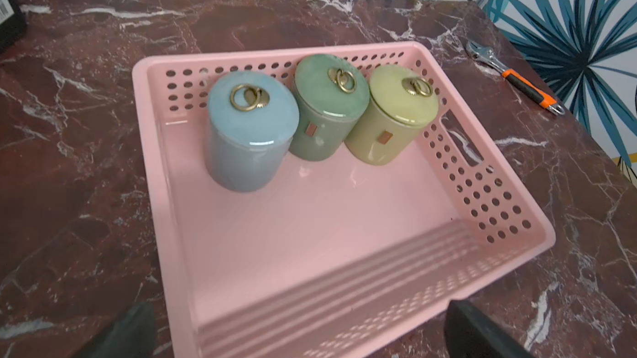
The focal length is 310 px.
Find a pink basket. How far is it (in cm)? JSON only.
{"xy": [307, 269], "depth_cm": 29.3}
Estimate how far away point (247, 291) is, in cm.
26.9
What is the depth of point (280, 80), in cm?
34.6
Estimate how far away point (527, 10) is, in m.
0.674
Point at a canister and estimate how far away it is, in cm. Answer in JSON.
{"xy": [252, 106], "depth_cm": 25.0}
